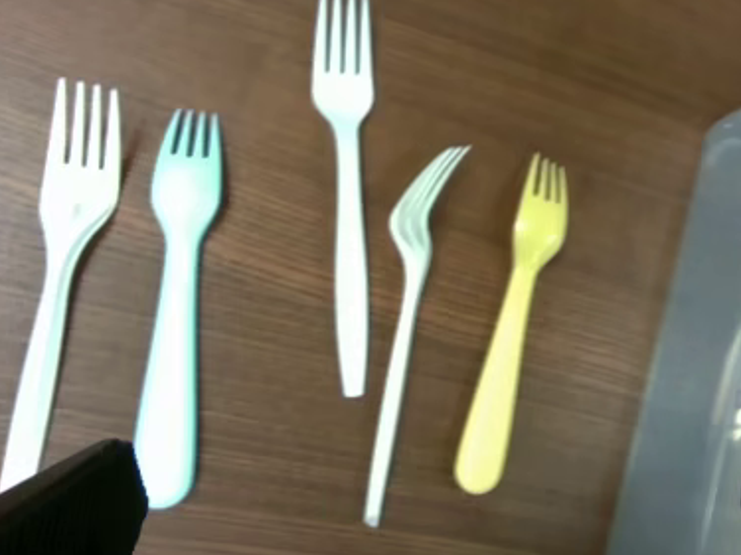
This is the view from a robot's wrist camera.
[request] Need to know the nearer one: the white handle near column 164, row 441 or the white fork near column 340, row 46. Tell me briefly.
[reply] The white handle sits closer.
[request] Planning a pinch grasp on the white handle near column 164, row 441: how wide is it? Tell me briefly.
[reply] That'd be about 1.8 cm.
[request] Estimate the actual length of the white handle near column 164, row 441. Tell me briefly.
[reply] 10.3 cm or so.
